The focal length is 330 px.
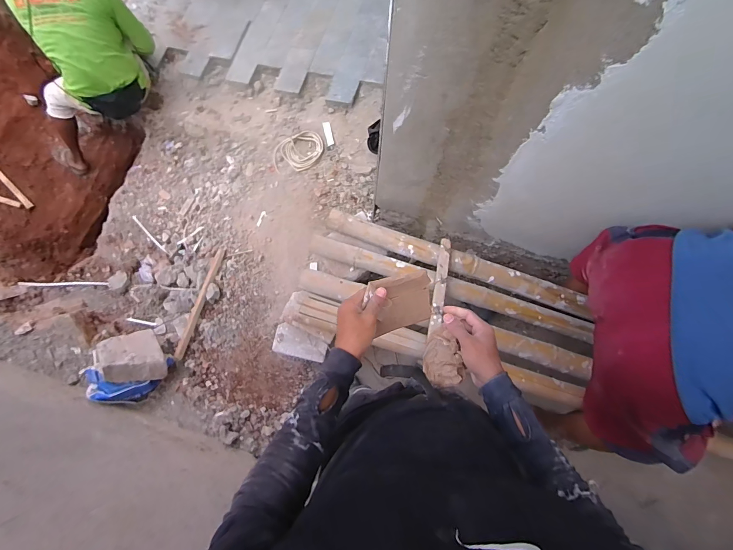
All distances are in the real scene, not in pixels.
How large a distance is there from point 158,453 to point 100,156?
2097 millimetres

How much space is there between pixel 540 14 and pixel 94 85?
2.05m

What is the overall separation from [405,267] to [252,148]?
123.0 centimetres

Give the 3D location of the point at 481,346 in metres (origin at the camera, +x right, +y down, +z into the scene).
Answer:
(0.178, 0.111, 0.514)

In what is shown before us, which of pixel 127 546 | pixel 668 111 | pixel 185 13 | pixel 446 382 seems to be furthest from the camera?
pixel 185 13

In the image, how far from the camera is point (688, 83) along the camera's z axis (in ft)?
2.78

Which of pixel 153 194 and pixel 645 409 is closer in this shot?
pixel 645 409

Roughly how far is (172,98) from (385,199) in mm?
1644

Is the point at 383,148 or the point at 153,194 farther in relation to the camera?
the point at 153,194

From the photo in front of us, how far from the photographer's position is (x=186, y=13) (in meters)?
2.13

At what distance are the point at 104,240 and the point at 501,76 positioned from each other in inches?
84.29

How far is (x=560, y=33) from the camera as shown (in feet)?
1.74

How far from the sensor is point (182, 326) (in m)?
1.51

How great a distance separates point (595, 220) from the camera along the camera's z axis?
40.76 inches

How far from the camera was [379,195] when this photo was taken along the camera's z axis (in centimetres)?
124.9

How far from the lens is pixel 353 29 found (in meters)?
1.85

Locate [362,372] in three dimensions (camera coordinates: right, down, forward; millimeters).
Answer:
(-19, 411, 1406)

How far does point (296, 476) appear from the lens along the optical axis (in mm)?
399

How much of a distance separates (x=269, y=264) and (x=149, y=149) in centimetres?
118.9

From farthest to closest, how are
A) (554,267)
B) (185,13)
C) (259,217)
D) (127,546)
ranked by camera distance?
(185,13) → (259,217) → (554,267) → (127,546)

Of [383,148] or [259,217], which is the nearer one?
[383,148]

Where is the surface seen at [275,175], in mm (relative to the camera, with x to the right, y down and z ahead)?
(-475, -518, 1741)

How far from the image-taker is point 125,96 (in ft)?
5.73
